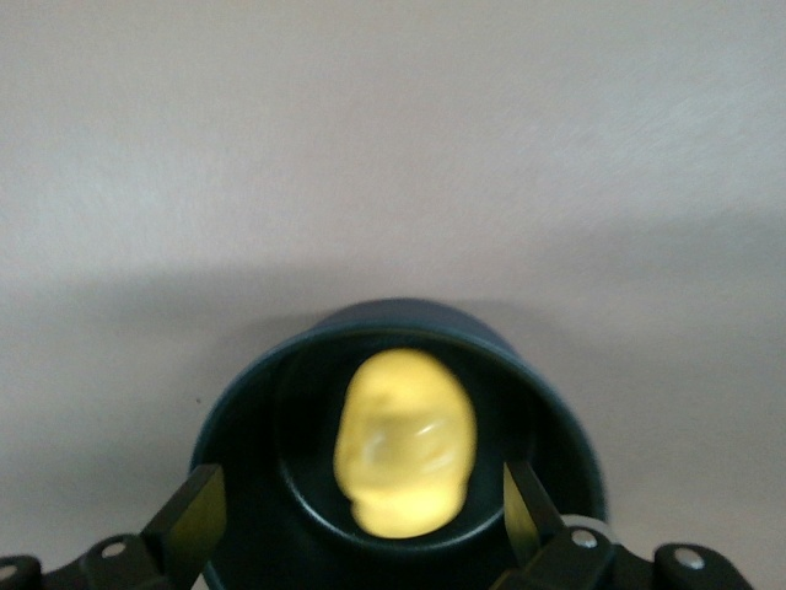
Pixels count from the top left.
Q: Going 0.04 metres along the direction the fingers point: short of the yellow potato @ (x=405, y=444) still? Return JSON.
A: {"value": true}
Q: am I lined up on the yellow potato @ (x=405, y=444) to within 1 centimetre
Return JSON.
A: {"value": false}
